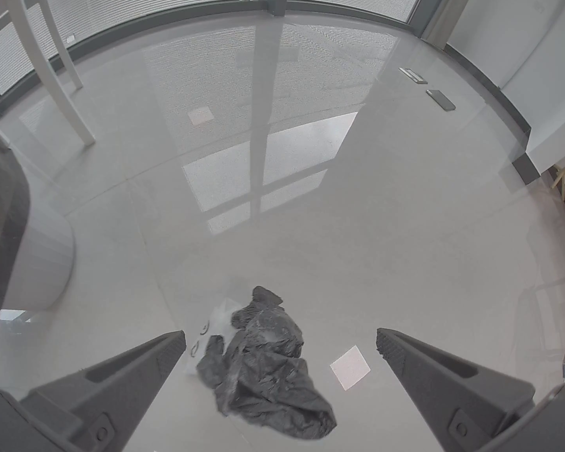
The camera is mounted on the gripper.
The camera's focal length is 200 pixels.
[INFO] farther from viewpoint the spot at pixel (167,313) vs the spot at pixel (273,50): the spot at pixel (273,50)
[INFO] farther from viewpoint the spot at pixel (96,165) vs the spot at pixel (459,230): the spot at pixel (459,230)
[INFO] farther from viewpoint the spot at pixel (317,112) vs the spot at pixel (359,238): the spot at pixel (317,112)
[INFO] the spot at pixel (137,98) range from camera: 411 millimetres
